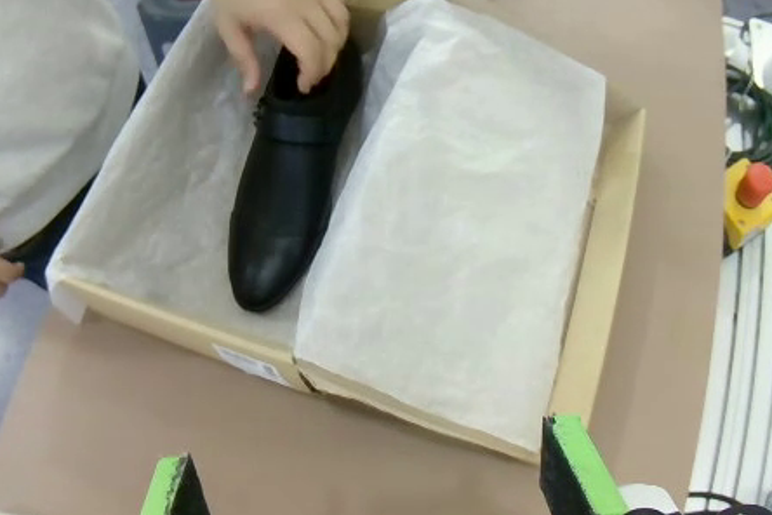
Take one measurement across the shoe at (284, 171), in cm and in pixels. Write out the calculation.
True size ~ 7.3 cm
Endpoints: (245, 161), (331, 184)
Size in pixels = sqrt((331 - 245)**2 + (184 - 161)**2) = 89 px
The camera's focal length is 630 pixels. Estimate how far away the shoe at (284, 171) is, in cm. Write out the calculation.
Depth = focal length * true size / size in pixels = 630 * 7.3 / 89 = 51.7 cm
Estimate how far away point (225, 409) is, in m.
0.50
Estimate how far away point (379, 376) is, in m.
0.39
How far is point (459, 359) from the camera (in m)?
0.42
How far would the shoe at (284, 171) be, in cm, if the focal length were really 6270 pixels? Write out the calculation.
Depth = focal length * true size / size in pixels = 6270 * 7.3 / 89 = 514.3 cm
